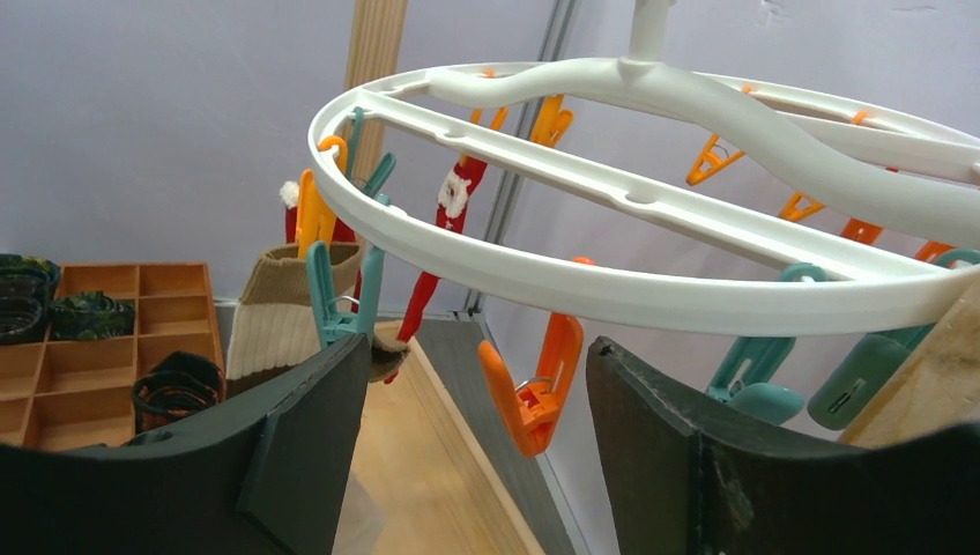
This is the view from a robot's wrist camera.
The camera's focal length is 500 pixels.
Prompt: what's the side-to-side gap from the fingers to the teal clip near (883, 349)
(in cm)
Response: 11.6cm right

